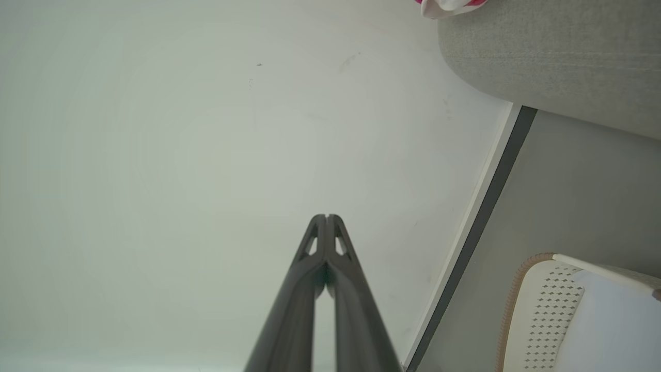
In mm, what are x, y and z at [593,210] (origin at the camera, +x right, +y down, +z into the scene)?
(472, 7, 414)

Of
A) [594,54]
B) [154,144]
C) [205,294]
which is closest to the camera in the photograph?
[594,54]

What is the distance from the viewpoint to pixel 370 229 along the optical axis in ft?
2.166

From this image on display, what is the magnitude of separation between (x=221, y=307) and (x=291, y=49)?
2.374ft

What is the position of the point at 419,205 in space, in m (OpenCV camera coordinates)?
(0.234, -0.003, 0.637)

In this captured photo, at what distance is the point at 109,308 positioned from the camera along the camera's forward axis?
2.392ft

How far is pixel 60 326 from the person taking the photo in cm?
74.5

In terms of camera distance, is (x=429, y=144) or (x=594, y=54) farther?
(x=429, y=144)

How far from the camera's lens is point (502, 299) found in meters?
0.597

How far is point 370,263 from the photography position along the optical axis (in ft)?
2.345

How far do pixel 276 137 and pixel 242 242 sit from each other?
0.970ft

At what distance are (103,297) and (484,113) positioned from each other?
3.681 feet

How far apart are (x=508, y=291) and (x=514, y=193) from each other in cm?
23.9

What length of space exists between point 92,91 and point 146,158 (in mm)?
154

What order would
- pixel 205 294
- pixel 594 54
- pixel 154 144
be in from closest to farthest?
pixel 594 54, pixel 154 144, pixel 205 294

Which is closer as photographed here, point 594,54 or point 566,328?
point 594,54

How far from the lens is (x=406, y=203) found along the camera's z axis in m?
0.631

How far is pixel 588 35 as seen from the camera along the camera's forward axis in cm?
14.6

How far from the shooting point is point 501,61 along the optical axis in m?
0.235

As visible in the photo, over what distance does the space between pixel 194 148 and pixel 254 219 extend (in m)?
0.210

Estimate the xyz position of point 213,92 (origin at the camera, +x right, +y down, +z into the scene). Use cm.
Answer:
(-22.4, -22.5, 48.7)

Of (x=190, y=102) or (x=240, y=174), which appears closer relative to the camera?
(x=190, y=102)

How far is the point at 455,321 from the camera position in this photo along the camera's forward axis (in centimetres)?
77.1
